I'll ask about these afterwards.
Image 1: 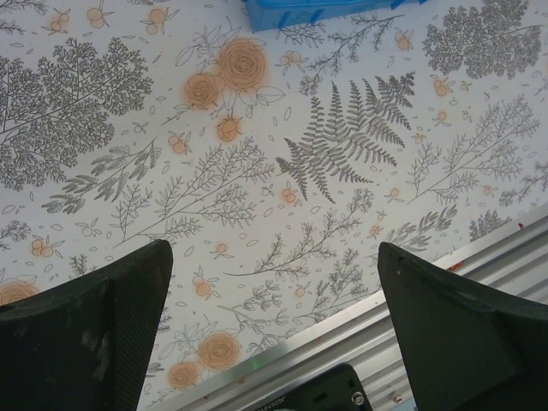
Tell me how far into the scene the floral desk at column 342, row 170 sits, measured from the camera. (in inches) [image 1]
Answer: 12.6 inches
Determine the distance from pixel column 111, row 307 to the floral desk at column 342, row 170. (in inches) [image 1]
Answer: 10.4 inches
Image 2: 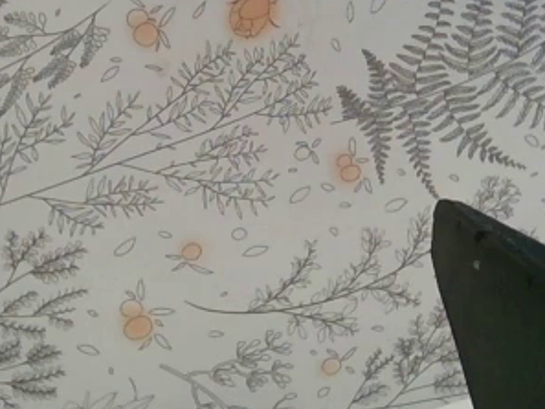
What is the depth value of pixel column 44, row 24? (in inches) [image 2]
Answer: 11.0 inches
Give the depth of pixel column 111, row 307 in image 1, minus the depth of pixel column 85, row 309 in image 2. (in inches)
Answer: -9.1 inches
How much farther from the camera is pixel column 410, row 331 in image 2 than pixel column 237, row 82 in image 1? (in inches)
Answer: 2.6 inches
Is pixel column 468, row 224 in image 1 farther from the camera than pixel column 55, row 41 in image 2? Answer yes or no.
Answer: Yes
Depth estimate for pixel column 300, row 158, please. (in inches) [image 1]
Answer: 12.3 inches
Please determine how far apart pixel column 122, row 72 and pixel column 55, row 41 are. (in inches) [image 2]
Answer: 1.2 inches
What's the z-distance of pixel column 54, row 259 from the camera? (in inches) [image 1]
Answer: 11.3 inches
